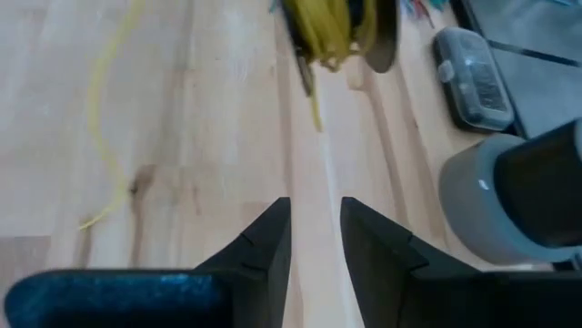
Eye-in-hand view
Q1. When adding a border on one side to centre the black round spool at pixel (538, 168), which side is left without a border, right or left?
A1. left

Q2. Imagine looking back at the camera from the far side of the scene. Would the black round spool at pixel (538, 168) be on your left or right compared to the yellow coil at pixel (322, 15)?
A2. left

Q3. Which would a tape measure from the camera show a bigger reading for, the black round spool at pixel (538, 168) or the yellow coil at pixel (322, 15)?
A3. the black round spool

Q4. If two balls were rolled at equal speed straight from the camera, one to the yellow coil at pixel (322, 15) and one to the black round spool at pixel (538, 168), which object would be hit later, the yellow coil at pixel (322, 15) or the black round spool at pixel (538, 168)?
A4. the black round spool

